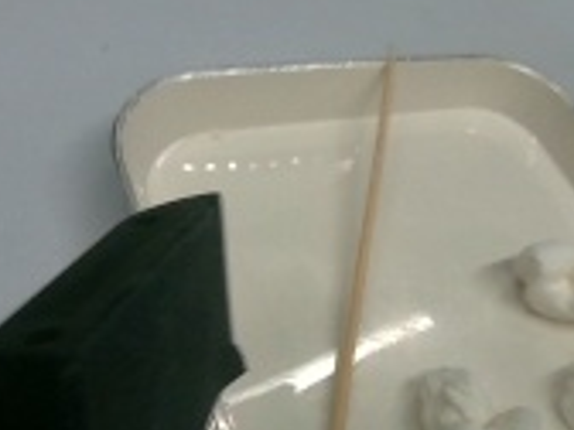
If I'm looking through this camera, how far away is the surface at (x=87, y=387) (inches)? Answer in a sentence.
In camera coordinates, the surface at (x=87, y=387) has a depth of 2.7 in.
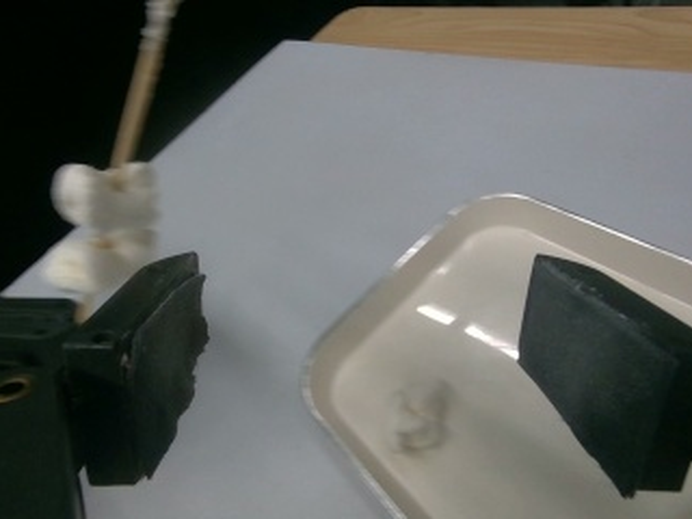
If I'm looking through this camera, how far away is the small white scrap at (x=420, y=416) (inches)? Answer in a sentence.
In camera coordinates, the small white scrap at (x=420, y=416) has a depth of 8.2 in.
